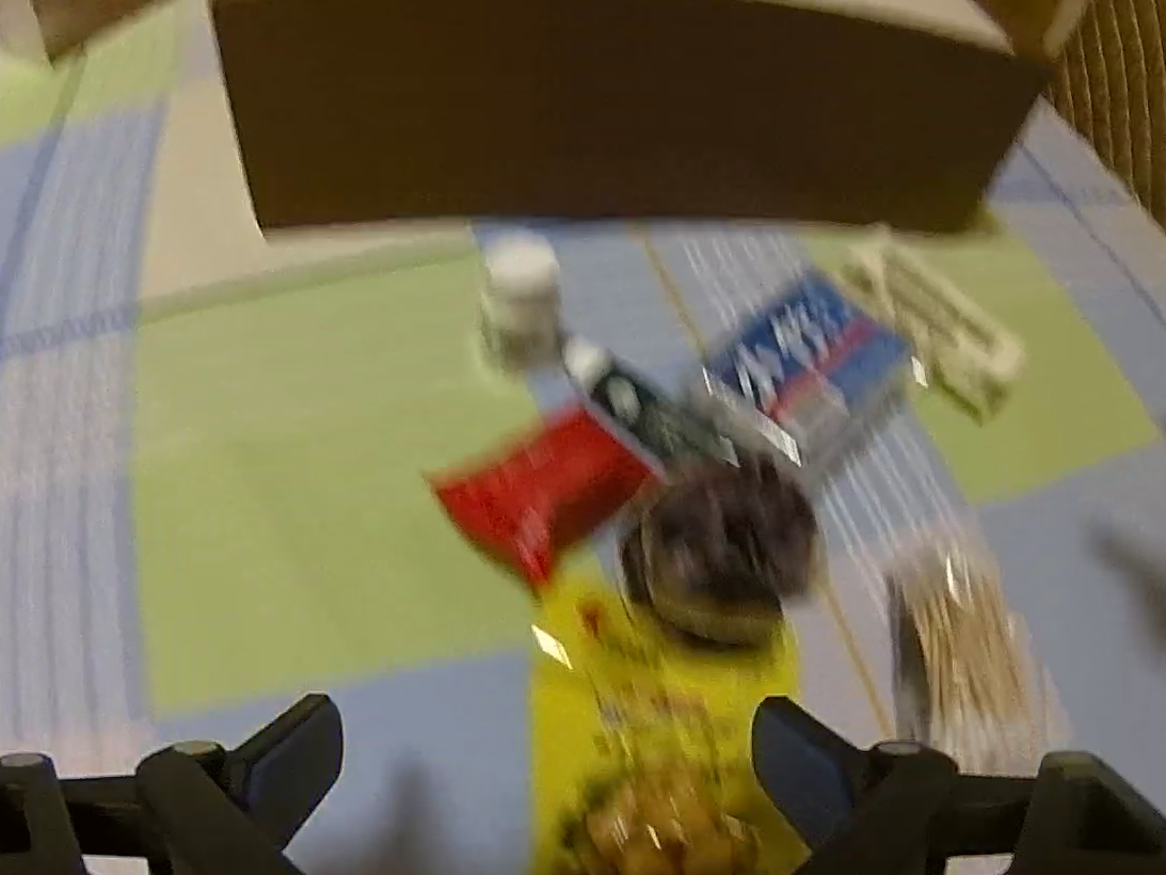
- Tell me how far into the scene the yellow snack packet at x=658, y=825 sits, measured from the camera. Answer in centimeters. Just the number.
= 19.4
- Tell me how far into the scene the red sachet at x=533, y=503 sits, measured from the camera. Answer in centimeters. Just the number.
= 23.2
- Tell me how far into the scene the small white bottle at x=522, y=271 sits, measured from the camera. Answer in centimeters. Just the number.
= 25.2
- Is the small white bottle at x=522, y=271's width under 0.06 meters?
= yes
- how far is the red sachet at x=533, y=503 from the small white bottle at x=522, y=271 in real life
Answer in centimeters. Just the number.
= 7.9
